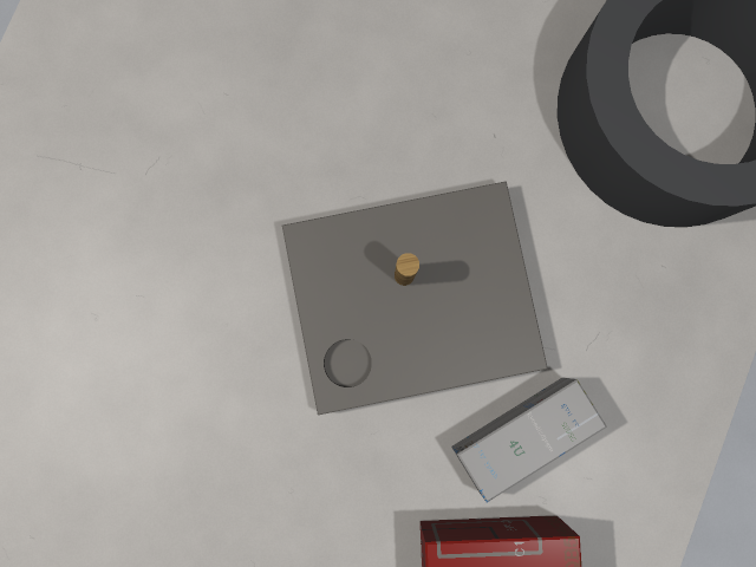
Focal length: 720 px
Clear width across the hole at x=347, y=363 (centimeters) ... 2.1 cm
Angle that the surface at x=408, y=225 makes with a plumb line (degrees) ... 90 degrees
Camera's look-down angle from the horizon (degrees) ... 84 degrees
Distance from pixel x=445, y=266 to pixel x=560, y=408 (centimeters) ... 7.6 cm
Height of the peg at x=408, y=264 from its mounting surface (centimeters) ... 3.9 cm
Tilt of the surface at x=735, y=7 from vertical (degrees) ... 0 degrees
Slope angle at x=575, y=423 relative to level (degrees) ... 0 degrees
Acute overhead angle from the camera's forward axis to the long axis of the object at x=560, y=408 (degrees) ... 59 degrees
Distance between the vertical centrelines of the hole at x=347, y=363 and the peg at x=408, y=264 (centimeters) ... 4.5 cm
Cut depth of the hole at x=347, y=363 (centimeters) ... 0.5 cm
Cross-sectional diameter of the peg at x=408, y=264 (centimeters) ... 0.9 cm
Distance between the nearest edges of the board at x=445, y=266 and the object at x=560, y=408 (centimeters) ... 0.8 cm
